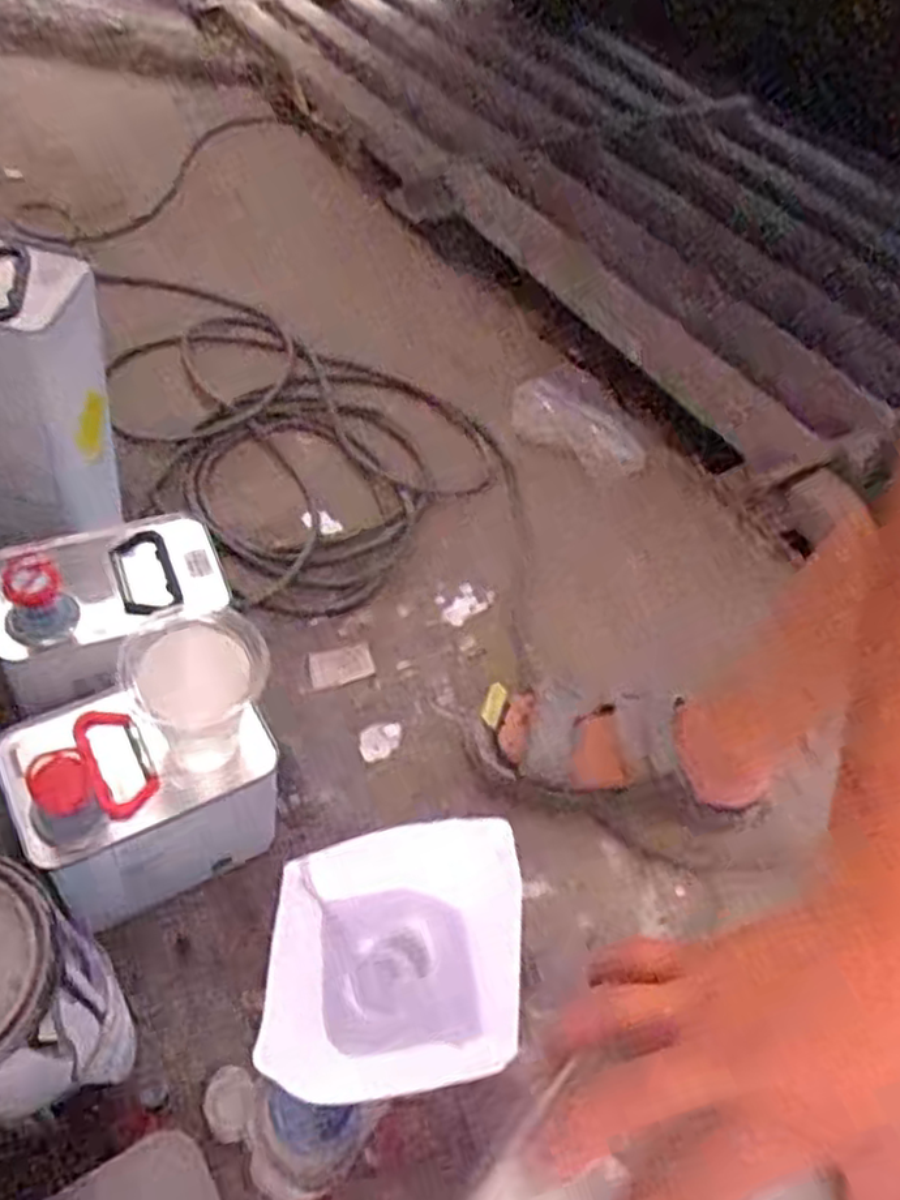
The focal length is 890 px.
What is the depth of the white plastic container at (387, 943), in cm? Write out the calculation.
Opposite edges: (387, 828), (387, 1101)
True size ≈ 12.4 cm
Size in pixels = 1101 - 828 = 273 px
Depth = focal length × true size / size in pixels = 890 × 12.4 / 273 = 40.4 cm
